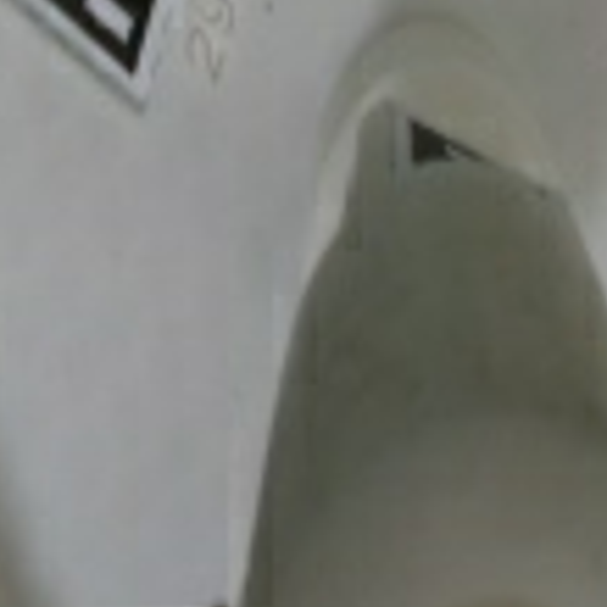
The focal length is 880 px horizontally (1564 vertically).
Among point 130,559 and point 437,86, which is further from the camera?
point 130,559

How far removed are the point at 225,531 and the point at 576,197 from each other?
74 mm

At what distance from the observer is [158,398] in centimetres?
16.6

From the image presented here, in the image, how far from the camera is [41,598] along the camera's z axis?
0.567ft

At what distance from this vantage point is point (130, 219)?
16.1 centimetres

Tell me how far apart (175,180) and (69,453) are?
0.115 feet

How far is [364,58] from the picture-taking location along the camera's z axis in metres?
0.15

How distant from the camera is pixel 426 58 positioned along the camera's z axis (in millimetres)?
149

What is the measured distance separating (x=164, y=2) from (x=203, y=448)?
0.152ft

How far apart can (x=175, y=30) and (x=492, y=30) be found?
55mm

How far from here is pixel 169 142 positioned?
0.518ft

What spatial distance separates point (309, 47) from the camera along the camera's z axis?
0.505 ft

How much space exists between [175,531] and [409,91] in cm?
6.4

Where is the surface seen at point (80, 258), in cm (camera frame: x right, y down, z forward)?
(-3.9, -0.5, 16.2)

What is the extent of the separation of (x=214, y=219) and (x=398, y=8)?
0.128 feet

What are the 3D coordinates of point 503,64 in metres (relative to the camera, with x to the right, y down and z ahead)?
(0.036, -0.024, 0.153)

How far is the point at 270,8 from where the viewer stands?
0.503 ft

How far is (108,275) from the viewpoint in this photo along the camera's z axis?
0.533 ft

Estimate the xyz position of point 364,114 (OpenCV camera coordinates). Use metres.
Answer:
(0.010, -0.018, 0.149)
